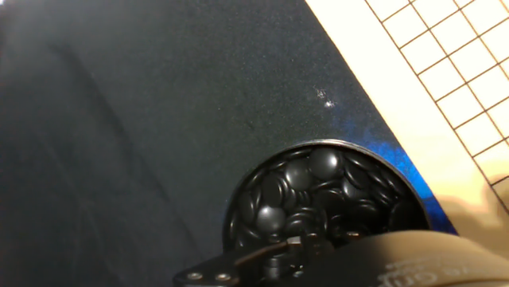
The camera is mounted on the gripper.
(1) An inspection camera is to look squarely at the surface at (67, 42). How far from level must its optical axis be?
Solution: 90 degrees.
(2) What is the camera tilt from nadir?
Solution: 13 degrees.
